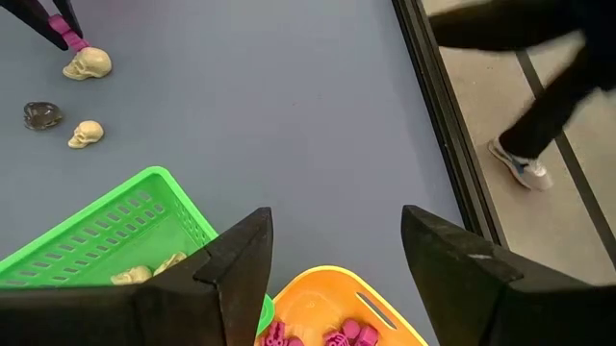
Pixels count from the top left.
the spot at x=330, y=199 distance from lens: 25.4 cm
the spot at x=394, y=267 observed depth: 24.5 cm
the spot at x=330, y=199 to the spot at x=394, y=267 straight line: 7.3 cm
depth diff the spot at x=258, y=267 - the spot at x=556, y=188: -118.3 cm
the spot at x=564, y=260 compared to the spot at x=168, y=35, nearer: The spot at x=168, y=35
